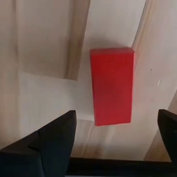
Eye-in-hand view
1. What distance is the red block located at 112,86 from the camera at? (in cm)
Roughly 11.5 cm.
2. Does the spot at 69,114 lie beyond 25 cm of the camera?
No.
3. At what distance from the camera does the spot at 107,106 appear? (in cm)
Roughly 12.3 cm.
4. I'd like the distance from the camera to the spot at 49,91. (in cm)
Roughly 13.3 cm.
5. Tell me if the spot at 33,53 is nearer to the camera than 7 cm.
No.
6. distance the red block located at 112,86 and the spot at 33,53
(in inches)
Roughly 2.4 in.
